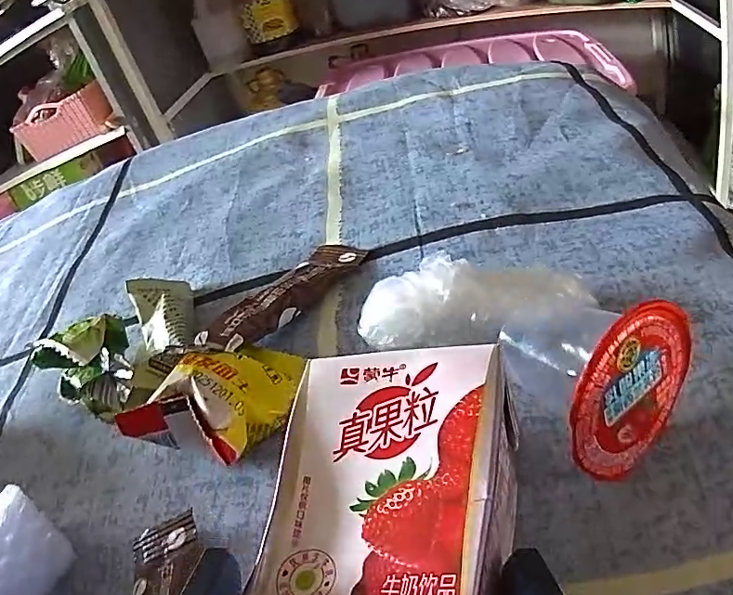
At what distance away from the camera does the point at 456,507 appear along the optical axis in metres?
0.102

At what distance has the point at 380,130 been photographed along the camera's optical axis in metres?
0.338

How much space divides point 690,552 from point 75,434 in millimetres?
221

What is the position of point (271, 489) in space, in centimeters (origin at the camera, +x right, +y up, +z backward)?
(-2.9, -5.7, -16.3)

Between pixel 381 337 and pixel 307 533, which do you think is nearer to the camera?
pixel 307 533

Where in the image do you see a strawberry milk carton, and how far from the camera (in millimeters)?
(399, 503), 106 millimeters

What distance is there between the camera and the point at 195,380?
0.540 ft

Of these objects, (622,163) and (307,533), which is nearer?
(307,533)

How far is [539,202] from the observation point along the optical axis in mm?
238

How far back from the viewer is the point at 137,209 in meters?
0.363

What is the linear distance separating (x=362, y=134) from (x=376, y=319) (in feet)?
0.651

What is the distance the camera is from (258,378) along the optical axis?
17.5 centimetres

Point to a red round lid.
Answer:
(631, 392)

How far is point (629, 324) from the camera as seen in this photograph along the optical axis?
0.392ft

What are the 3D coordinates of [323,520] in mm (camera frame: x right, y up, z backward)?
(-9, -45, -109)

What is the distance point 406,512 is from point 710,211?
19.4 centimetres

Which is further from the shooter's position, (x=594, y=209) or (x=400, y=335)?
(x=594, y=209)

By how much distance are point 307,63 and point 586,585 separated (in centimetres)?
126.9

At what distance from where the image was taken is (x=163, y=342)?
219 mm
